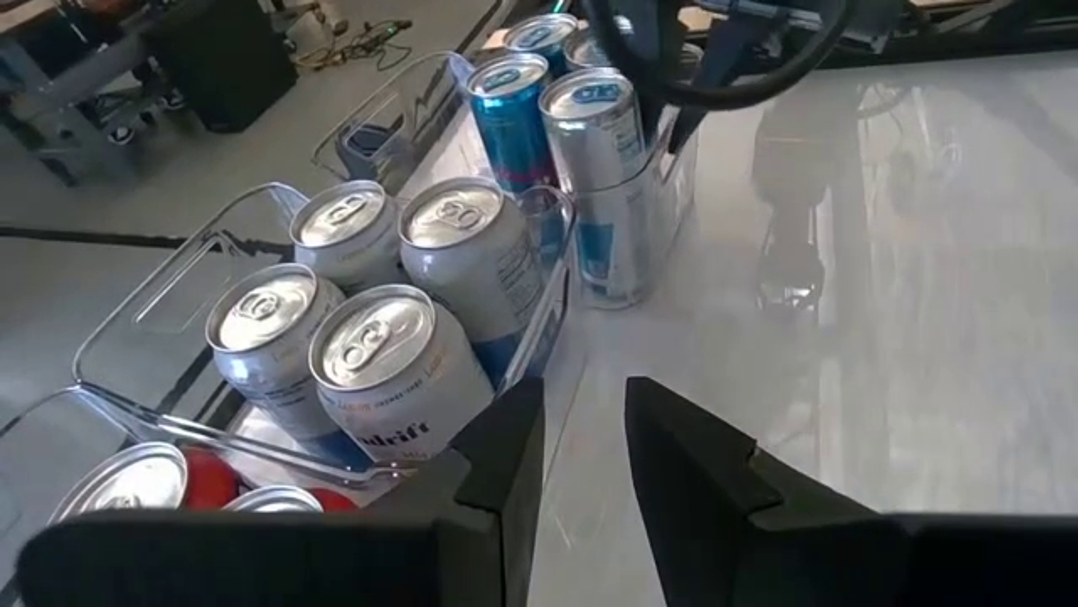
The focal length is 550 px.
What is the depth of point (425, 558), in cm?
3.5
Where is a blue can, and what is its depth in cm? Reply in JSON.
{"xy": [507, 83], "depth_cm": 32.6}
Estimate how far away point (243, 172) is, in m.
2.80
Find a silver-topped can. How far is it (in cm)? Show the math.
Pixel: (342, 230)
Edges: (295, 250), (395, 228)
Size in the image = √((395 − 295)² + (250 − 228)²) = 102 px
Actual size ≈ 5.2 cm
Distance = focal length × actual size / size in the image = 550 × 5.2 / 102 = 28.0 cm
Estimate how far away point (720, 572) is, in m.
0.07
